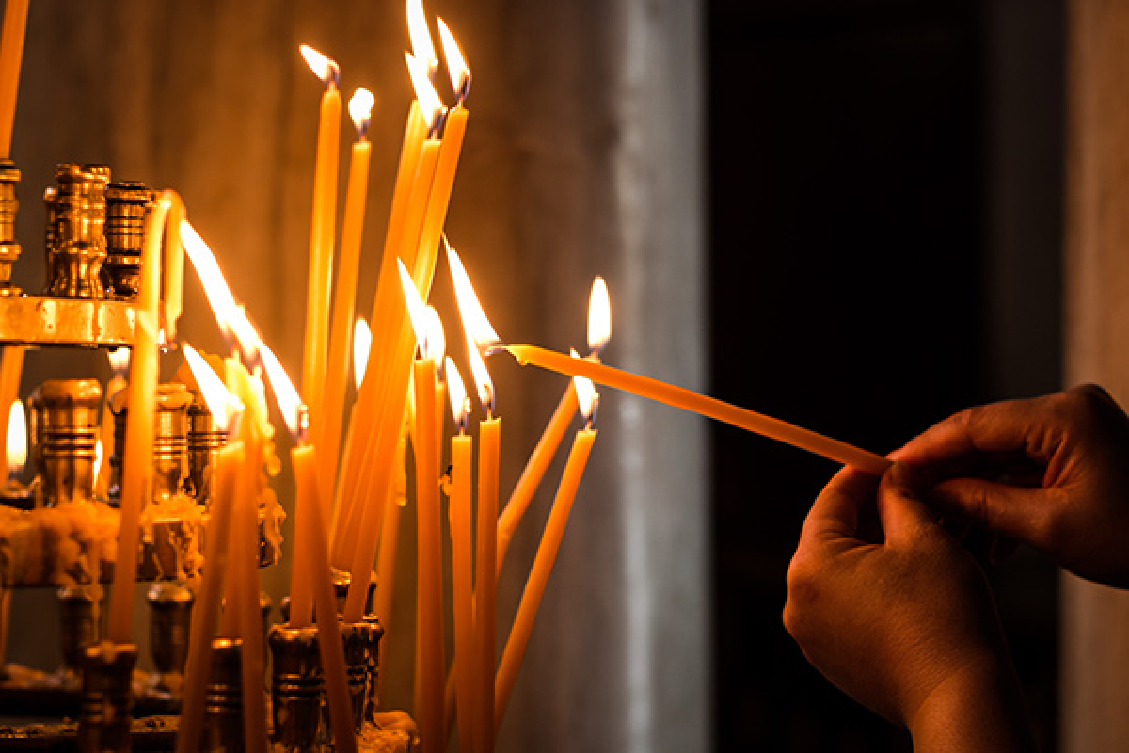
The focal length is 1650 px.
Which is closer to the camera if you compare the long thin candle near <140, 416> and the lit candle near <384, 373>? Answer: long thin candle
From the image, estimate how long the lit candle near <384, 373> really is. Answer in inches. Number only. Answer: 9.1
